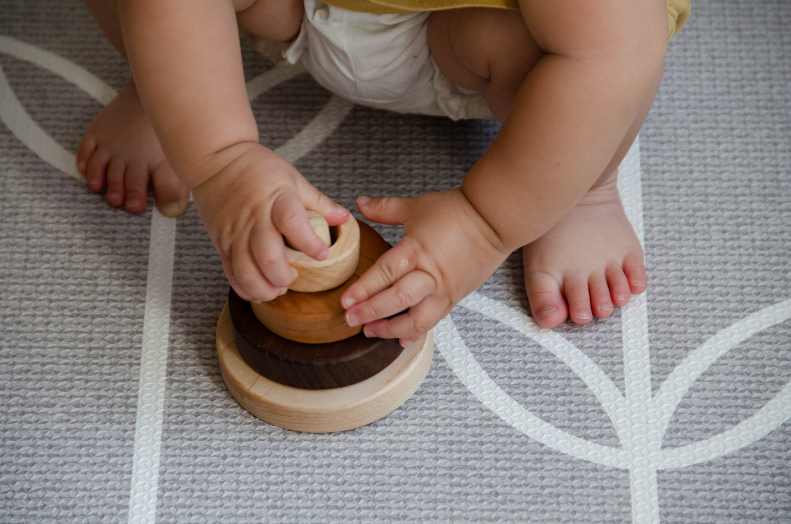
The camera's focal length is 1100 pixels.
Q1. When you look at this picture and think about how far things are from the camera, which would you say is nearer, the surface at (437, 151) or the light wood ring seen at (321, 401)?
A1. light wood ring seen at (321, 401)

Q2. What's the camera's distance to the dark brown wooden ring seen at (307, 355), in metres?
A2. 0.485

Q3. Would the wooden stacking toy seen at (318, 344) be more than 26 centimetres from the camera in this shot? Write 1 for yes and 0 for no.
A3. 1

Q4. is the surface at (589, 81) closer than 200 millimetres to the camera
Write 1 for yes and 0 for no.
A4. 0

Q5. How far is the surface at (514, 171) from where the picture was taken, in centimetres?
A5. 48.3

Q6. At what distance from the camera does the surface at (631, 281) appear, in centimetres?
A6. 55.3

